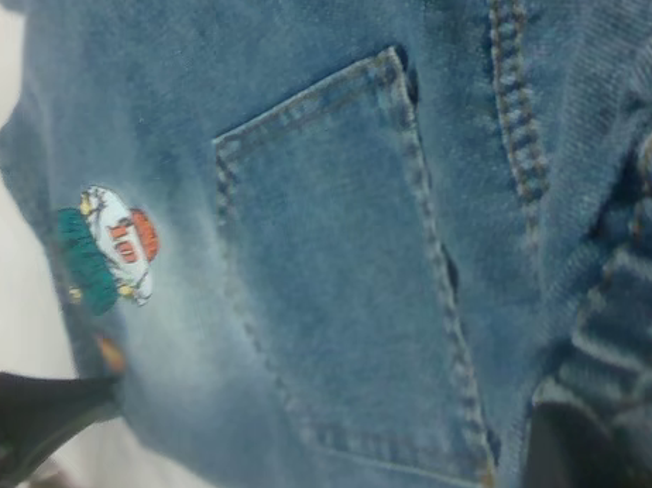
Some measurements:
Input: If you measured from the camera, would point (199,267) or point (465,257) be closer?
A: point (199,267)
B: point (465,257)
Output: B
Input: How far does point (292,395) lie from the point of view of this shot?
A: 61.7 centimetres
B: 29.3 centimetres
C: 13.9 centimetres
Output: B
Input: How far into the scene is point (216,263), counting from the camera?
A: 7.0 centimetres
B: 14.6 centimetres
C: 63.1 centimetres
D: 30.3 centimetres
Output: D
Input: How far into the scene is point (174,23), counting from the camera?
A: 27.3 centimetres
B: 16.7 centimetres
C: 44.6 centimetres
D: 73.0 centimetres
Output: A
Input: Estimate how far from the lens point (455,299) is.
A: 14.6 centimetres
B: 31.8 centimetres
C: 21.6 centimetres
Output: C
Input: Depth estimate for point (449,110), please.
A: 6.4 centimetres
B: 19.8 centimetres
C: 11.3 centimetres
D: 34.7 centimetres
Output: B
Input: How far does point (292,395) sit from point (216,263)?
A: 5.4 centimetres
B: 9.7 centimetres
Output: A
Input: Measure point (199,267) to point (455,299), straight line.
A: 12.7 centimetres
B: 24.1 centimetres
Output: A
